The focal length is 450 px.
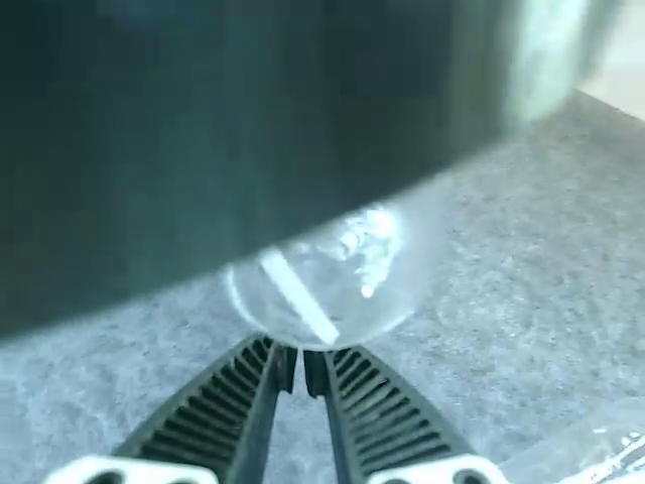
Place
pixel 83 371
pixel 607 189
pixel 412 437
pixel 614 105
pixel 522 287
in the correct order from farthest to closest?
1. pixel 614 105
2. pixel 607 189
3. pixel 522 287
4. pixel 83 371
5. pixel 412 437

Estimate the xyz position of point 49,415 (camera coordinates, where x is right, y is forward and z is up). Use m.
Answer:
(-0.111, 0.177, -0.068)

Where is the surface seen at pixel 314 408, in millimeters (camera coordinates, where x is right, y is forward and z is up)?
(-8, 194, -71)

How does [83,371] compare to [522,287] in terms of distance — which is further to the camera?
[522,287]

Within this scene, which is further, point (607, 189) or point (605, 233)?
point (607, 189)

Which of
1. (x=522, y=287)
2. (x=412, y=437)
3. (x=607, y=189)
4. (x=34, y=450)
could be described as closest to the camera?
(x=412, y=437)

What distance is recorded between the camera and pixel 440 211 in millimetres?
281

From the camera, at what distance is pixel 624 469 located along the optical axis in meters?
0.196

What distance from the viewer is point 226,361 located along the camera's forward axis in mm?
103

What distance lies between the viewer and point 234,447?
0.083 m

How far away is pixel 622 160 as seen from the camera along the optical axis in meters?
0.342

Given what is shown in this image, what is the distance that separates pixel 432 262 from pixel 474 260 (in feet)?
0.083

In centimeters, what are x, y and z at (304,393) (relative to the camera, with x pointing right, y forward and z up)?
(-1.3, 19.7, -6.6)

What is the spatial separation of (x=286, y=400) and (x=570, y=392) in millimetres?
134

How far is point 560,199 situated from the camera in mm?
304

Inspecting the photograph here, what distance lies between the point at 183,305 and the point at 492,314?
0.509 ft

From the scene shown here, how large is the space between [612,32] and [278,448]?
15.05 inches

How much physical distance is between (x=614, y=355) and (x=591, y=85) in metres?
0.258

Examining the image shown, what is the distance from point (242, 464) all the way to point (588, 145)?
358mm

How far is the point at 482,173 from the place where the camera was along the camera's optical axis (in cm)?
30.9

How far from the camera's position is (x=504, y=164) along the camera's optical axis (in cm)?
31.8

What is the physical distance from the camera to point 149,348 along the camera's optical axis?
0.200 m

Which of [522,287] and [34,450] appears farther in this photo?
[522,287]
